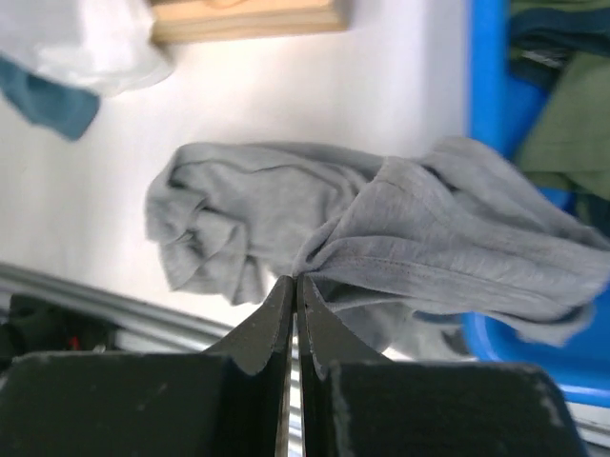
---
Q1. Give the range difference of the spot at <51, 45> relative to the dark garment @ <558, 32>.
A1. around 11.6 cm

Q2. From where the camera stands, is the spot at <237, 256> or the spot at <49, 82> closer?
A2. the spot at <237, 256>

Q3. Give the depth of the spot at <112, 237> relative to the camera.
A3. around 47.9 cm

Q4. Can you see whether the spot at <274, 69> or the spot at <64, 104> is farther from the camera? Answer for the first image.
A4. the spot at <64, 104>

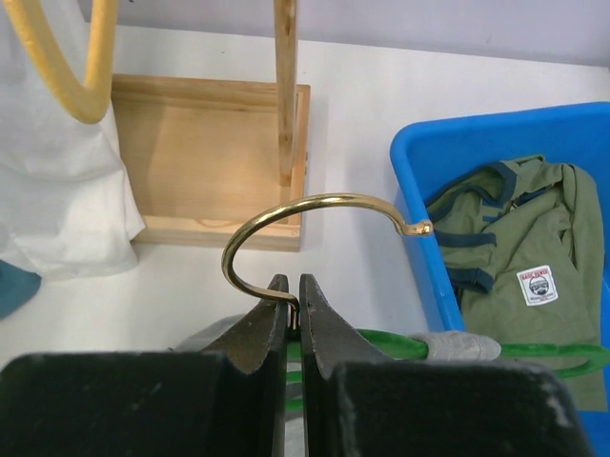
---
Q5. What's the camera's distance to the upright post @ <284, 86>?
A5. around 34.7 cm

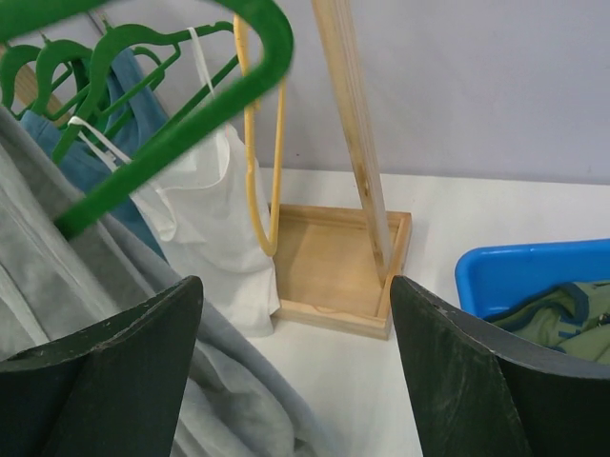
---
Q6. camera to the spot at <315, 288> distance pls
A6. around 71.5 cm

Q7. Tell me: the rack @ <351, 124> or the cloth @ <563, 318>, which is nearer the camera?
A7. the rack

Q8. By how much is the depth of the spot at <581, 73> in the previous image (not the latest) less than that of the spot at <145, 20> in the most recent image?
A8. 13.9 cm

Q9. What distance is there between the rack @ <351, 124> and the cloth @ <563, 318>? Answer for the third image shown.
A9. around 42.9 cm

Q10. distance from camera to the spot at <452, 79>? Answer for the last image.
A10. around 64.5 cm

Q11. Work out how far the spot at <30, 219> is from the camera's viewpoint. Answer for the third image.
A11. around 16.0 cm

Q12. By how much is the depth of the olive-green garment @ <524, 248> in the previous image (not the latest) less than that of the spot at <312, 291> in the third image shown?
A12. 25.8 cm

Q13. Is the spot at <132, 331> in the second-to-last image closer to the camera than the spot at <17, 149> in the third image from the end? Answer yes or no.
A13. yes

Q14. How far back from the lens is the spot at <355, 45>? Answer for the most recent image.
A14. around 36.6 cm

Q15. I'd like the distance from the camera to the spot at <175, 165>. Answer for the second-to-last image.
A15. around 52.9 cm

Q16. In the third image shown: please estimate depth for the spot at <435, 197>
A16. around 77.8 cm

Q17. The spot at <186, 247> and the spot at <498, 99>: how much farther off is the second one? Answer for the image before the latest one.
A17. around 12.0 cm

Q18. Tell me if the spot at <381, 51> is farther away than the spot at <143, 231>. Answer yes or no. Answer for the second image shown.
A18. yes

